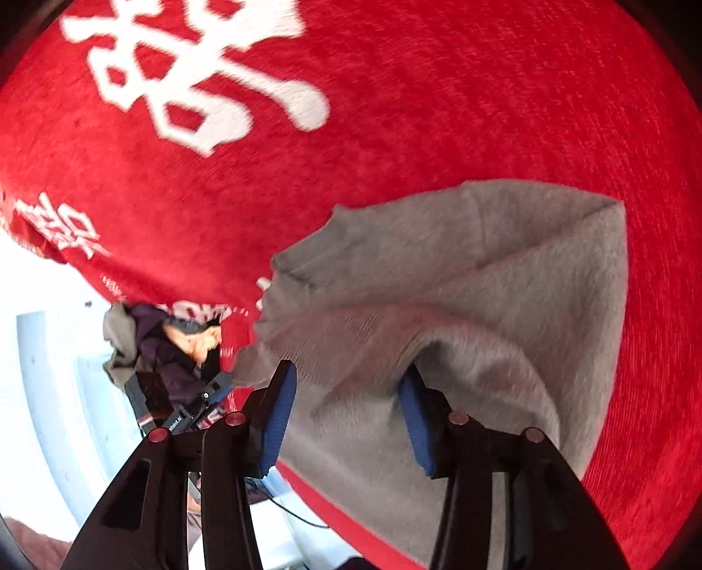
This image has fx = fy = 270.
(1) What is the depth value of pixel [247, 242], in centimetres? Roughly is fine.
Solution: 27cm
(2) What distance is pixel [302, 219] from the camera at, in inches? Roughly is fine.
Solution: 9in
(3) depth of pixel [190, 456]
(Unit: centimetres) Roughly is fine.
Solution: 7cm
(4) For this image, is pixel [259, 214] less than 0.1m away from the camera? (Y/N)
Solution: N
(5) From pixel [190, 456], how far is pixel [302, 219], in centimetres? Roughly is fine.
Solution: 19cm
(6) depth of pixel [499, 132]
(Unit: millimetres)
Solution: 107mm
